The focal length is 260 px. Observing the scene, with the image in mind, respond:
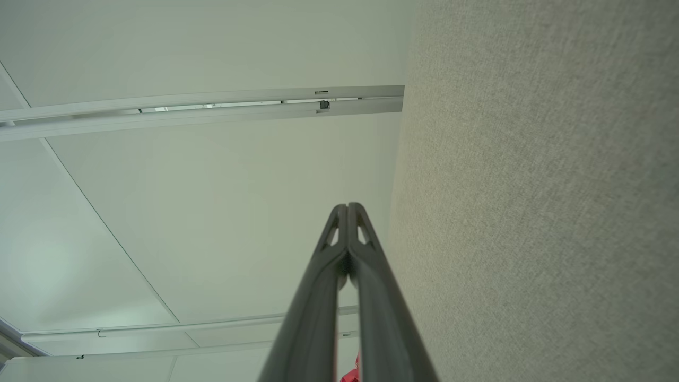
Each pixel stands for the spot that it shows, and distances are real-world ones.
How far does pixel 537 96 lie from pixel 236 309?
1365 mm

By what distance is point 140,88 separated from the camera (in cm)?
64.6

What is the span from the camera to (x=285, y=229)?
0.949 meters

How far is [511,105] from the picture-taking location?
17.5cm

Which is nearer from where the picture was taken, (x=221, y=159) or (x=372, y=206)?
(x=221, y=159)

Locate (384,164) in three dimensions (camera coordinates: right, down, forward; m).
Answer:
(0.143, -0.083, 0.817)

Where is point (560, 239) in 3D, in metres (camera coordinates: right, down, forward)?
(0.125, 0.028, 0.145)

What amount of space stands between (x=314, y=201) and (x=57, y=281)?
1.127m

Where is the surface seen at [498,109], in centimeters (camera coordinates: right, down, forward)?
(11.5, -5.9, 18.6)

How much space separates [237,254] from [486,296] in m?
0.962

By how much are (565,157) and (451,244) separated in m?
0.146

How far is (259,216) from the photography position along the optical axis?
0.907 meters

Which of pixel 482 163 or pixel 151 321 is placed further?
pixel 151 321

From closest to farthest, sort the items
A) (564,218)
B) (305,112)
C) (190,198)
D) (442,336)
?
(564,218) < (442,336) < (305,112) < (190,198)

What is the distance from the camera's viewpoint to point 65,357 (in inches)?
51.10

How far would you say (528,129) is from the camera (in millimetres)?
162

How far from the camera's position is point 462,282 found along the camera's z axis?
249 millimetres

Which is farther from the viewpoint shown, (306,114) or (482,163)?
(306,114)

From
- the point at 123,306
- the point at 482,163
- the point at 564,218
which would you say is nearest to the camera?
the point at 564,218

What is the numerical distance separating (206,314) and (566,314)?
1.417m

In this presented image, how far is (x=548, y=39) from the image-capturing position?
0.142m

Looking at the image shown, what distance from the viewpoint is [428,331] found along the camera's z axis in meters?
0.335

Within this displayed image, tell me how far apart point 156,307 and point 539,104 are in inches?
58.52
